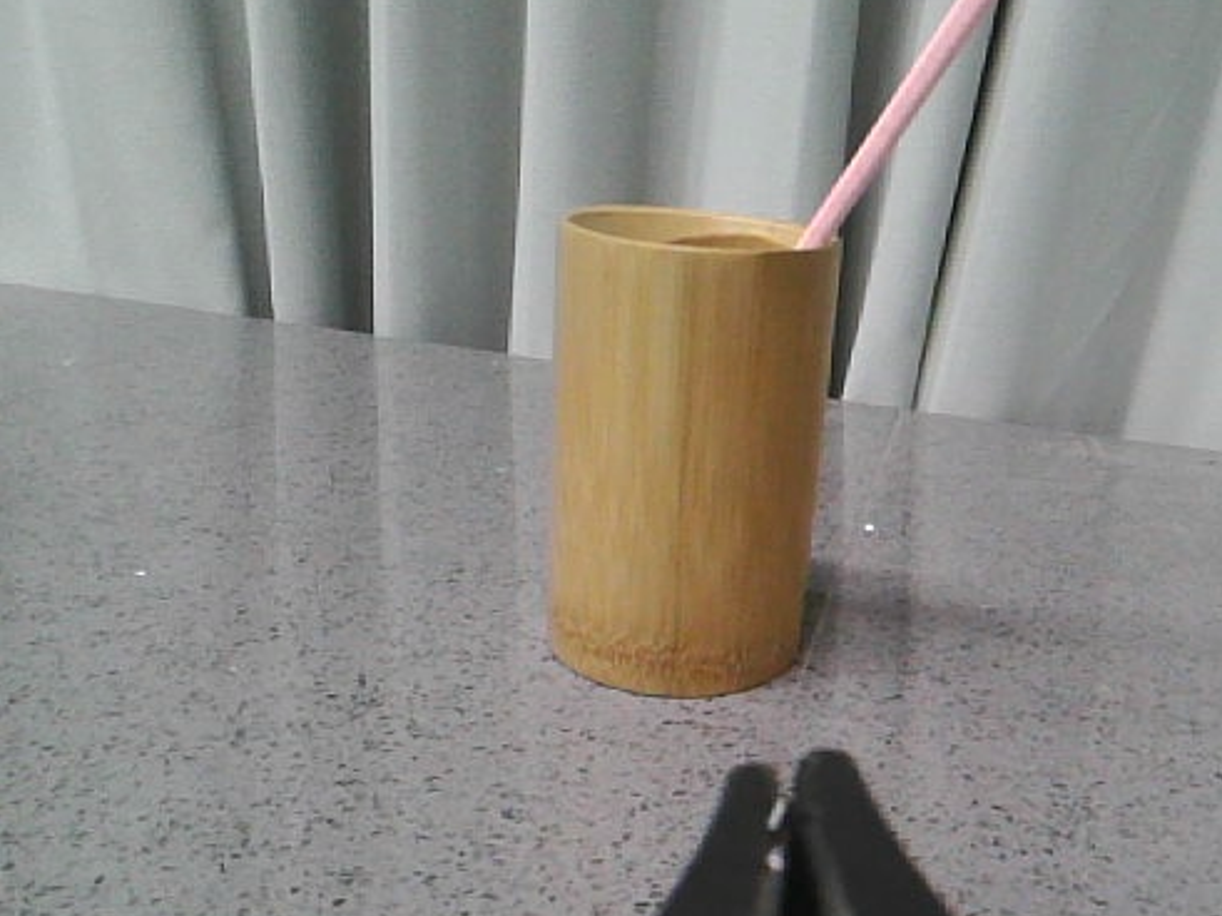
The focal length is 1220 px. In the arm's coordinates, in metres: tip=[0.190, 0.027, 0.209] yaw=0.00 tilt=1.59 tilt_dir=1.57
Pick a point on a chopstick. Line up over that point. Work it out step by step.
Chopstick: pixel (909, 93)
Where the gripper would land: below the image
Offset right in the image ~ 0.026 m
Offset up in the image ~ 0.237 m
Image right, in the arm's axes = (cos(yaw), sin(yaw)) = (cos(0.00), sin(0.00)) = (1.000, 0.000)
Image up, in the arm's axes = (-sin(yaw), cos(yaw)) = (0.000, 1.000)
Move = offset right * image right + offset up * image up = 0.026 * (1.000, 0.000) + 0.237 * (0.000, 1.000) = (0.026, 0.237) m
Target = tip + move = (0.190, 0.027) + (0.026, 0.237) = (0.216, 0.264) m
Length of the move = sqrt(0.026**2 + 0.237**2) = 0.238 m
Already lined up (within 0.02 m)? 0.238 >= 0.02, so no
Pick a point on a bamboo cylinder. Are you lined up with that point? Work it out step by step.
Bamboo cylinder: pixel (690, 451)
Where the gripper would land: below the image
Offset right in the image ~ -0.028 m
Offset up in the image ~ 0.212 m
Image right, in the arm's axes = (cos(yaw), sin(yaw)) = (cos(0.00), sin(0.00)) = (1.000, 0.000)
Image up, in the arm's axes = (-sin(yaw), cos(yaw)) = (0.000, 1.000)
Move = offset right * image right + offset up * image up = -0.028 * (1.000, 0.000) + 0.212 * (0.000, 1.000) = (-0.028, 0.212) m
Target = tip + move = (0.190, 0.027) + (-0.028, 0.212) = (0.162, 0.239) m
Length of the move = sqrt((-0.028)**2 + 0.212**2) = 0.214 m
Lined up (within 0.02 m)? 0.214 >= 0.02, so no
